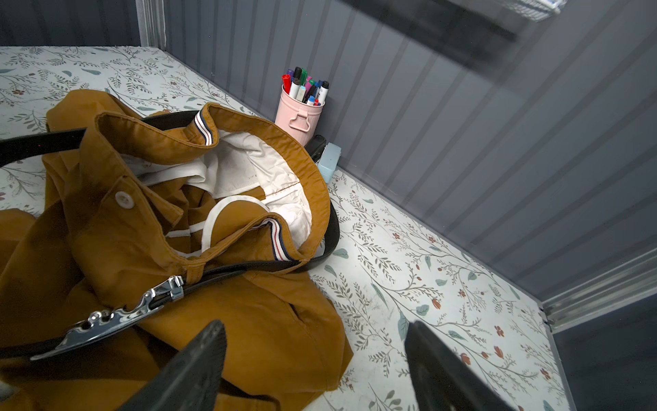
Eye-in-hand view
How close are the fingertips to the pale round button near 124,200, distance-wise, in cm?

The distance separating the pale round button near 124,200 from the fingertips is 18.4 cm.

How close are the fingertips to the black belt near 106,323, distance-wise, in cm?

The distance separating the black belt near 106,323 from the fingertips is 16.2 cm.

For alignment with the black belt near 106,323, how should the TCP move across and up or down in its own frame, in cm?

Aligning the claw with the black belt near 106,323 in the gripper's frame takes 14.7 cm to the left and 5.3 cm down.

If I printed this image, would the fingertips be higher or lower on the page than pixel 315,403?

The fingertips are higher in the image.

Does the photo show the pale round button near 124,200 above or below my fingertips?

In the photo, the pale round button near 124,200 is above the fingertips.

